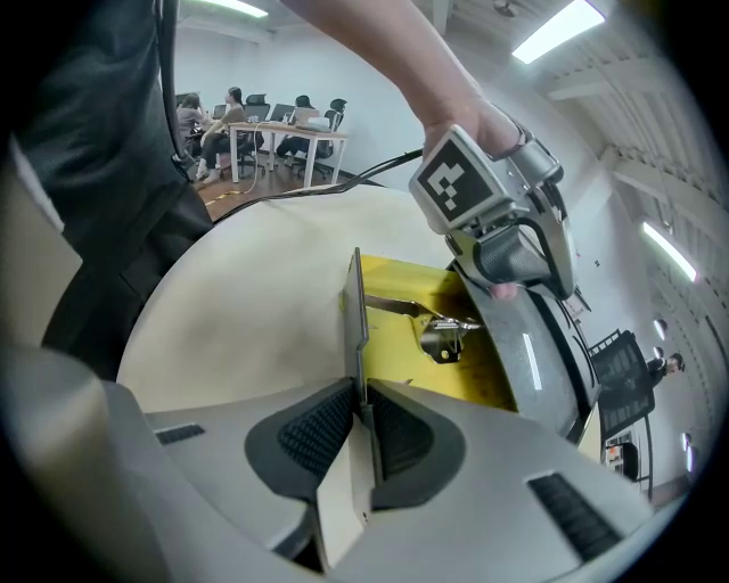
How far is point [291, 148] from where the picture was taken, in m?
The depth is 1.980 meters.

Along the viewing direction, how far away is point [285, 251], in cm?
Around 19.0 centimeters.

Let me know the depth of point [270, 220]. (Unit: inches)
The depth is 8.5 inches.

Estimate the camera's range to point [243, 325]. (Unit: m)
About 0.126 meters.

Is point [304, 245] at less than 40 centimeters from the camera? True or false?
true

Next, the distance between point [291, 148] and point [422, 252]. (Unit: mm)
About 2875 millimeters.

